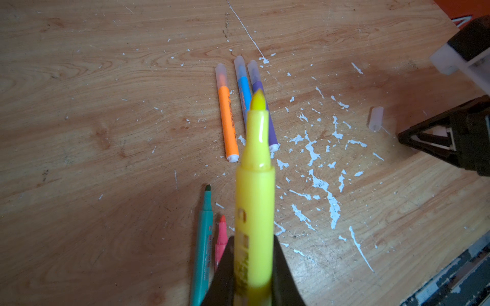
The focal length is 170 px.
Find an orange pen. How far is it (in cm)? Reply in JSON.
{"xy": [222, 80], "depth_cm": 23.9}
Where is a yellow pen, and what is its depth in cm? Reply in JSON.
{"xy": [256, 171], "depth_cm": 5.8}
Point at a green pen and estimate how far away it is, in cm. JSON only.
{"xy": [205, 230], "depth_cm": 17.5}
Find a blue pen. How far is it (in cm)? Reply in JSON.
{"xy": [244, 87], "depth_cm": 24.0}
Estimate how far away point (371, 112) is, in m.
0.285
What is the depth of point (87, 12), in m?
0.252
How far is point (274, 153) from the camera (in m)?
0.230
